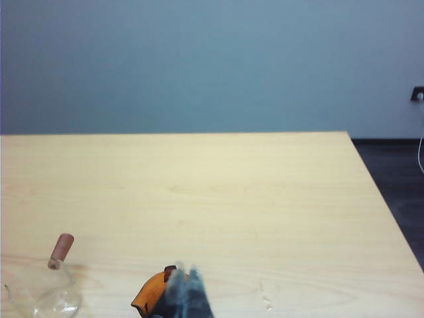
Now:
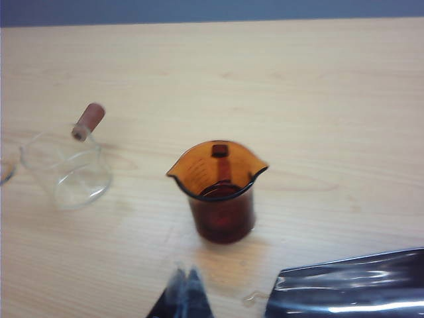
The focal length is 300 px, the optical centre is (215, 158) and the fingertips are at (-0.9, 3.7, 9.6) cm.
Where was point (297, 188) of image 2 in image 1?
[229, 294]
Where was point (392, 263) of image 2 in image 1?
out of view
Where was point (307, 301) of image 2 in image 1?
out of view
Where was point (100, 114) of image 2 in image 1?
[70, 241]
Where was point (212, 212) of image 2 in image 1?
out of view
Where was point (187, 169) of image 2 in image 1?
[146, 297]
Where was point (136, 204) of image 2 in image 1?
out of view
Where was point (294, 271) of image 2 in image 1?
out of view
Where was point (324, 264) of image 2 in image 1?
out of view
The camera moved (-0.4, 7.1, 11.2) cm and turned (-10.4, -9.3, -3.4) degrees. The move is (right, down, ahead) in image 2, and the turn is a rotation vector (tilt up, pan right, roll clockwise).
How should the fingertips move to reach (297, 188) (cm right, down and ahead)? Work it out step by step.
In image 1: (229, 294)
Lens distortion: small
With the camera's turn undone = (229, 294) rotated by (10.4, 9.3, 3.4) degrees = (270, 236)
Parallax in y = 236 - 188 = 48 px
Pixels from centre = 236 - 158 = 78 px
Depth = (focal length × move down - pixels from centre × move ahead) / parallax = (300 × 7.1 - 78 × 11.2) / 48 = (2130 - 873.6) / 48 = 1256.4 / 48 = 26.2 cm
Right of the camera = (x - centre x) × depth / focal length = (297 - 215) × 26.2 / 300 = 7.2 cm
Down from the camera = (y - centre y) × depth / focal length = (188 - 158) × 26.2 / 300 = 2.6 cm
Offset = (right, down, depth) - fingertips = (7.2, 2.6, 26.2) - (-0.9, 3.7, 9.6) = (8.1, -1.1, 16.6) cm
Between the fingers? no
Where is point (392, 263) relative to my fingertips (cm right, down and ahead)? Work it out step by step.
In image 1: out of view, so can't triangulate
Depth ≈ 19.5 cm
Right of the camera = (x - centre x) × depth / focal length = (392 - 215) × 19.5 / 300 = 11.5 cm
Down from the camera = (y - centre y) × depth / focal length = (263 - 158) × 19.5 / 300 = 6.8 cm
Offset = (right, down, depth) - fingertips = (11.5, 6.8, 19.5) - (-0.9, 3.7, 9.6) = (12.4, 3.1, 9.9) cm
Between the fingers? no
